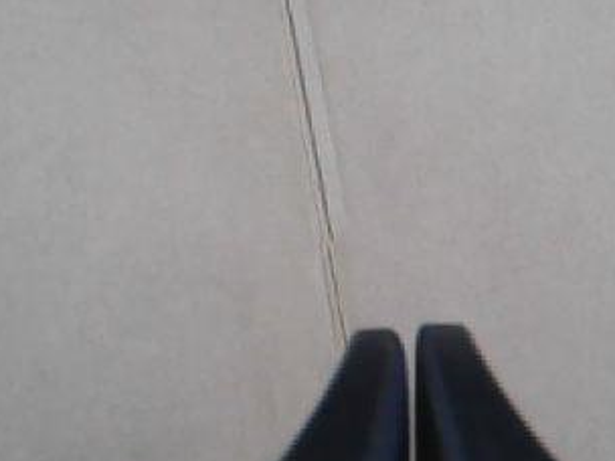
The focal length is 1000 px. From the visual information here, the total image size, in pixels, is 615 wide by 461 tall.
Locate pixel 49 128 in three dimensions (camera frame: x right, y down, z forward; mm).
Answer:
(-71, -29, 284)

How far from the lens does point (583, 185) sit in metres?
0.272

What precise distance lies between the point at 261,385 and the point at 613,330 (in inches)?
3.64

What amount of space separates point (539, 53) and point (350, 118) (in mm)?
60

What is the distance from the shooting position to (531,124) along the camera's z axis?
27.8 cm

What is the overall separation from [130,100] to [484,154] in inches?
3.95

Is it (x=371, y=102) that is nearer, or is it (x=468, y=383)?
(x=468, y=383)

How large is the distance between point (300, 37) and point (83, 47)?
61 millimetres

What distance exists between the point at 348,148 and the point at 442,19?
50mm

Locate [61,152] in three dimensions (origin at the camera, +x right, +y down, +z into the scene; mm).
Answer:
(-67, -22, 282)

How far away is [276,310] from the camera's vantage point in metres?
0.266

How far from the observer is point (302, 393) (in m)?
0.261

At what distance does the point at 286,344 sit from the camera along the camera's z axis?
264mm

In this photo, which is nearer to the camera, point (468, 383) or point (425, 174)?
point (468, 383)

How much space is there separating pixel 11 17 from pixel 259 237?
99mm

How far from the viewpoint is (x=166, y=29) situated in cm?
28.9

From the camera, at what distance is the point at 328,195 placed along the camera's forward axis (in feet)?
0.895

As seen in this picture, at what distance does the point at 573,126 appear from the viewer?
10.93 inches

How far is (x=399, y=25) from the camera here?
289 mm

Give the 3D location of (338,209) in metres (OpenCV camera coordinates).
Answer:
(0.008, -0.006, 0.271)
